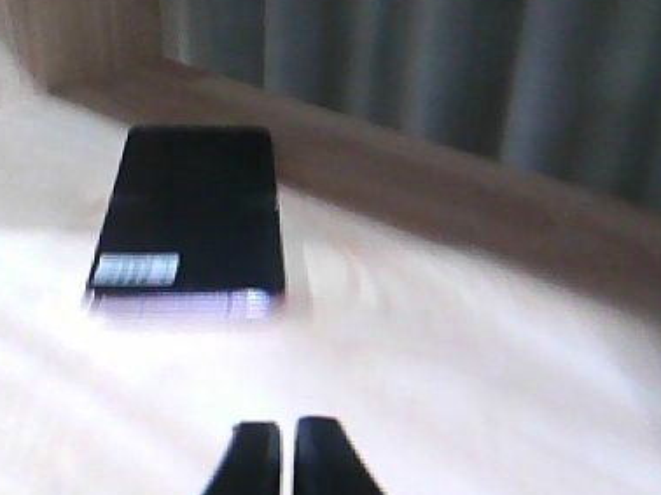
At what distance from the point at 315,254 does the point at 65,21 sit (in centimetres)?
24.5

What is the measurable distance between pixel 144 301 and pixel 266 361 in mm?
55

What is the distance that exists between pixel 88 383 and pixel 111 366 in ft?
0.037

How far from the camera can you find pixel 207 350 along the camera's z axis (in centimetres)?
30.5

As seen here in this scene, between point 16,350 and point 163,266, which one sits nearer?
point 16,350

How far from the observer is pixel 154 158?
430 mm

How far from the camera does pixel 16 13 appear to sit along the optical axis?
47.5cm

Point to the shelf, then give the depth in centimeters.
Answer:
[565,455], 26.6 centimeters

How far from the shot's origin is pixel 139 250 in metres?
0.348

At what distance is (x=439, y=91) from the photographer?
0.555m

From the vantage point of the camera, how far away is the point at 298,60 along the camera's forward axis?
618 millimetres

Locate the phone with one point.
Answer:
(189, 214)

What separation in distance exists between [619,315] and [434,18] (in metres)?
0.268

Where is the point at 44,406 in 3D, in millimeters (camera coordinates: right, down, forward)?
(-93, 52, 276)

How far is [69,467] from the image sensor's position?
25.4cm

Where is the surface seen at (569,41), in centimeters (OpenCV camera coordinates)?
(12.6, -10.9, 47.0)

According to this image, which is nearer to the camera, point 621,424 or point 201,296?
point 621,424

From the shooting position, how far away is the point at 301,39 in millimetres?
608

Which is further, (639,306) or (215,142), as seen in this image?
(215,142)
